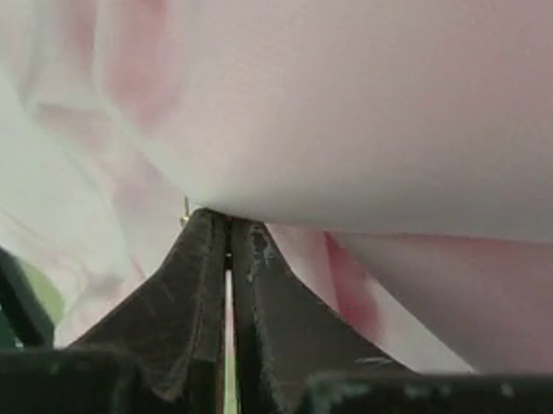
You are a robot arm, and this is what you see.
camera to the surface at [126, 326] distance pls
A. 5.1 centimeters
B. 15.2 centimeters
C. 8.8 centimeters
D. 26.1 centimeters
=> C. 8.8 centimeters
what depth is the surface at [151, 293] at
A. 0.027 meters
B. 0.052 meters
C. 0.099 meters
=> C. 0.099 meters
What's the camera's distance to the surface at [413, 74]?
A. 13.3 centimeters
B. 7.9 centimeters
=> A. 13.3 centimeters
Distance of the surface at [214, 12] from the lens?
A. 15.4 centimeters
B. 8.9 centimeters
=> A. 15.4 centimeters
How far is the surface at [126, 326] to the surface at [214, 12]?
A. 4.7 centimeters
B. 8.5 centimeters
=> B. 8.5 centimeters
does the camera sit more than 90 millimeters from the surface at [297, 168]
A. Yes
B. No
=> A. Yes
